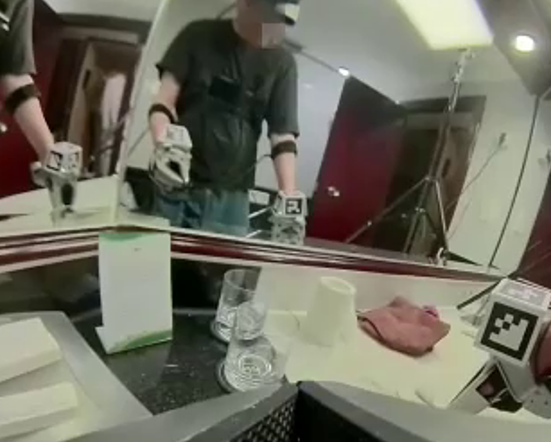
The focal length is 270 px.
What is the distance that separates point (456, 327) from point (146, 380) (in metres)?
0.745

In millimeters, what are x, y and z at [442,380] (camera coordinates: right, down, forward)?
(291, 274, 374)

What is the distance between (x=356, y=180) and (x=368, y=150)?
0.269m

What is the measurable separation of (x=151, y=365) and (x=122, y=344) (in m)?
0.046

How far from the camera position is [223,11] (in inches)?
61.45

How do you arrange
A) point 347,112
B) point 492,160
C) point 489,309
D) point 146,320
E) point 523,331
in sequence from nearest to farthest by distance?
point 523,331 → point 489,309 → point 146,320 → point 492,160 → point 347,112

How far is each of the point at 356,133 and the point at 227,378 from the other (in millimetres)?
2012

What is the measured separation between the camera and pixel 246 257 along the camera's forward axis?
1.446 feet

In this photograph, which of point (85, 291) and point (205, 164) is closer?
point (85, 291)

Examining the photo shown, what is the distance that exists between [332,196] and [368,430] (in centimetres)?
202.8

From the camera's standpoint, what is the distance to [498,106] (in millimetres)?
1391

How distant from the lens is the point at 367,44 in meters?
1.806

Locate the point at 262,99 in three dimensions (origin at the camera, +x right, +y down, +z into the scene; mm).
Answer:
(-50, -464, 1000)

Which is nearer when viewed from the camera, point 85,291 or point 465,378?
point 85,291

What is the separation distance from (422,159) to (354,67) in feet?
3.128

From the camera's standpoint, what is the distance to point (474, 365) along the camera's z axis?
1.424 ft

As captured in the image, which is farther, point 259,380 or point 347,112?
point 347,112

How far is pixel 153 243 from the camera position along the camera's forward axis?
0.339m

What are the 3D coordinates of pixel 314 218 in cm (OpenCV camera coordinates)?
(29.5, -2.3, 201.5)

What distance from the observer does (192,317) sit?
41.4 centimetres

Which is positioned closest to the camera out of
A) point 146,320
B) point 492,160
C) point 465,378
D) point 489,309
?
point 489,309

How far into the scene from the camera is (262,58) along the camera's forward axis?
3.124 ft

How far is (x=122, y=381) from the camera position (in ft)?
0.817
